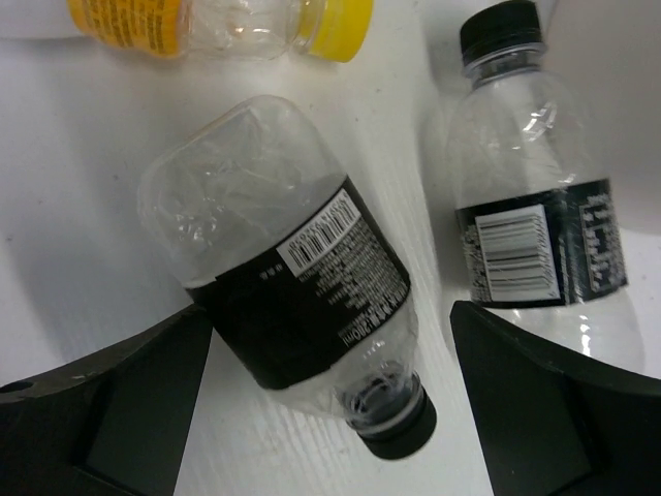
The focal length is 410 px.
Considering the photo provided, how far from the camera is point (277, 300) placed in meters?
0.112

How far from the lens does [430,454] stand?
7.63 inches

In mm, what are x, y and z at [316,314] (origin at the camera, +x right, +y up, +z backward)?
(-5, -18, -115)

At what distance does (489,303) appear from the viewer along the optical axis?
164 millimetres

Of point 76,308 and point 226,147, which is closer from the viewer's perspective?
point 226,147

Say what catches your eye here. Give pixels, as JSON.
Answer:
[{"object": "clear black-label bottle", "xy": [300, 278]}]

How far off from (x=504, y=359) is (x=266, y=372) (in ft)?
0.220

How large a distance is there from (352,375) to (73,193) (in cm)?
12.1

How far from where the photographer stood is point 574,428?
2.87 inches

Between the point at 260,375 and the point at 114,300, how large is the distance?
71 millimetres

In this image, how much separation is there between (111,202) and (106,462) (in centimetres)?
10.0

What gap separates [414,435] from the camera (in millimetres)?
153

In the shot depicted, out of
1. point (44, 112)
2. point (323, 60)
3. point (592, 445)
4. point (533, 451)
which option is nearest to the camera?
point (592, 445)

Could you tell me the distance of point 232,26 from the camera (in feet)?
0.438

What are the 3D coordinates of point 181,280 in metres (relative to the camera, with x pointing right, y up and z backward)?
(-0.045, -0.009, -0.119)

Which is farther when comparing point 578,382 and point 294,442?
point 294,442

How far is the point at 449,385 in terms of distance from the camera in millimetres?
195

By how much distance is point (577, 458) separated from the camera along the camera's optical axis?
72 mm
